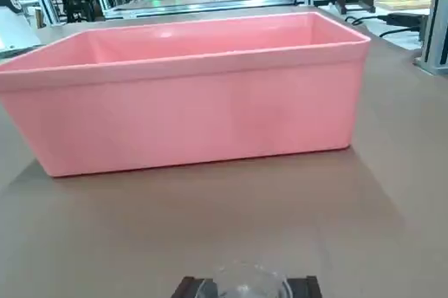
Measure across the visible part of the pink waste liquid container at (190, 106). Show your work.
True size ~ 30.0 cm
Opposite edges: (6, 109), (362, 77)
Apparent size = sqrt((362 - 6)**2 + (109 - 77)**2) = 357 px
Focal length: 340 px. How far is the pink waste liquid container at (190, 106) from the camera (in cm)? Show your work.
Depth = focal length * true size / apparent size = 340 * 30.0 / 357 = 28.6 cm
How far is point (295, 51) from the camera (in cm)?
26.9
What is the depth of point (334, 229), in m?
0.237
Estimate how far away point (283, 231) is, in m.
0.238
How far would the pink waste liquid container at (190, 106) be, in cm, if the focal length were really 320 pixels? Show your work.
Depth = focal length * true size / apparent size = 320 * 30.0 / 357 = 26.9 cm
